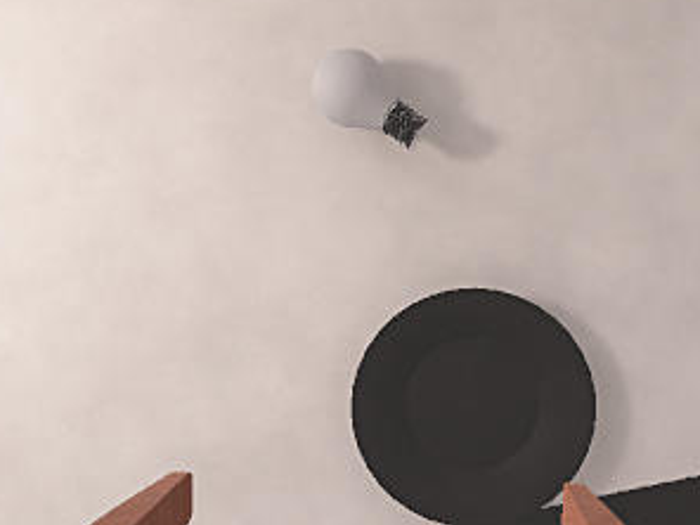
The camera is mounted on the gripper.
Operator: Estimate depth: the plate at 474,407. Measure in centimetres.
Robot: 45 centimetres
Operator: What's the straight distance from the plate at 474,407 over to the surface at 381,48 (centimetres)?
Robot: 27 centimetres
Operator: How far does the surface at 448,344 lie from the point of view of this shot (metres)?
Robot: 0.45 metres
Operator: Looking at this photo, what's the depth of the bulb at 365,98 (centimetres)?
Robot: 40 centimetres
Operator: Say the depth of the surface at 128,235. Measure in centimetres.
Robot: 48 centimetres
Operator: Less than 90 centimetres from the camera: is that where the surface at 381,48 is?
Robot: yes
